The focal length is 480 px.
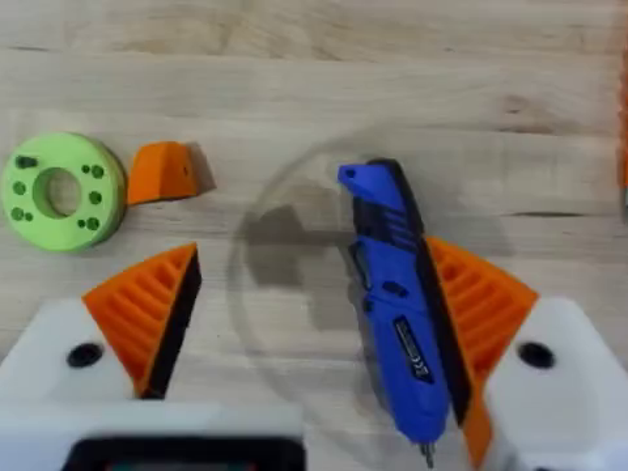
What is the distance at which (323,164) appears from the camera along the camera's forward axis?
35.9 cm

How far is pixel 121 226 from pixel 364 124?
0.662ft

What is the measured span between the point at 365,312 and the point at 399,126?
13.8 centimetres

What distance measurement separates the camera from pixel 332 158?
358 millimetres

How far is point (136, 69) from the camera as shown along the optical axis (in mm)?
353

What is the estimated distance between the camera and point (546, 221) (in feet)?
1.186

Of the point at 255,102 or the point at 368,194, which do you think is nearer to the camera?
the point at 368,194

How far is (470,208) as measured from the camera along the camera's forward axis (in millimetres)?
361

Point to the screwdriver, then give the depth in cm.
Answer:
[397, 301], 32.8 cm

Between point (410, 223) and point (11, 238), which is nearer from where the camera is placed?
point (410, 223)

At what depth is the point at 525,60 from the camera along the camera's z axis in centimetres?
34.9

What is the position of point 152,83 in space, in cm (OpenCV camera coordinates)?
(-12.1, -11.5, 35.4)

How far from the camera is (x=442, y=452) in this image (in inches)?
15.07

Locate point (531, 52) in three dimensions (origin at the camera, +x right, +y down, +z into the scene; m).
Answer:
(0.156, -0.132, 0.348)

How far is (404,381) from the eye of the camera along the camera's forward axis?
0.332 meters

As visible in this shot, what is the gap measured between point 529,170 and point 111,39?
1.066 ft

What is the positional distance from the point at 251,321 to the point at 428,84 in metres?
0.222
